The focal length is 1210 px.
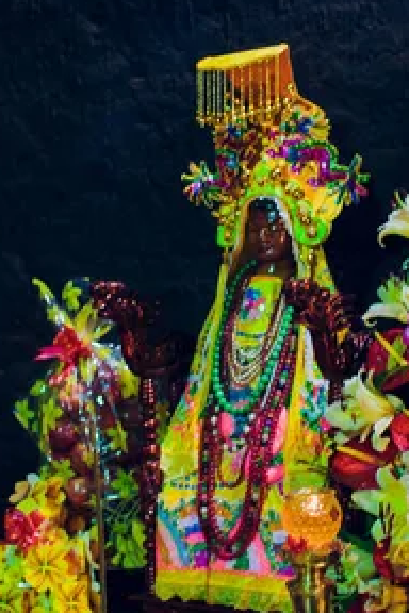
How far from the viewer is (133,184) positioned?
8.75 feet

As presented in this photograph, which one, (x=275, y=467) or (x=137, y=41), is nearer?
(x=275, y=467)

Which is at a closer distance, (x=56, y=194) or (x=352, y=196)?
(x=352, y=196)

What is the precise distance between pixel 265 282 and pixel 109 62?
84 cm

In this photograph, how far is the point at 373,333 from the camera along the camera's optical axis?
193 centimetres

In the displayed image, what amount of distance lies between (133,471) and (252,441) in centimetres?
33

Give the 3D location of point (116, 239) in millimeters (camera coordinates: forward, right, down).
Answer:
(2689, -195, -148)

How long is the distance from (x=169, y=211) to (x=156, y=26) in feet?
1.33

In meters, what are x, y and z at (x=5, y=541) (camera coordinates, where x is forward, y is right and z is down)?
(2.25, -0.37, 0.44)

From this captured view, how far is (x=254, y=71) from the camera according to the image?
2191 millimetres

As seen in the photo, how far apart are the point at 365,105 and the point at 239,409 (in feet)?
2.20

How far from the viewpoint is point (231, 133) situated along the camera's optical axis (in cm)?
220

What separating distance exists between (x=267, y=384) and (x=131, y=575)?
563 mm

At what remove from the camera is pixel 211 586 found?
6.71ft

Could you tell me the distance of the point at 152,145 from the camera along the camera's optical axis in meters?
2.64

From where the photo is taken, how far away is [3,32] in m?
2.92

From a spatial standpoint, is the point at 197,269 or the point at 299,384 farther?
the point at 197,269

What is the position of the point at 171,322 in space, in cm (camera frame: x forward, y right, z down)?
(257, -7, 3)

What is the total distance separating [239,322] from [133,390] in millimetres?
282

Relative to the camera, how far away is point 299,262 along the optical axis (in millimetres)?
2094

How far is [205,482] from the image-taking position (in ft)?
6.84
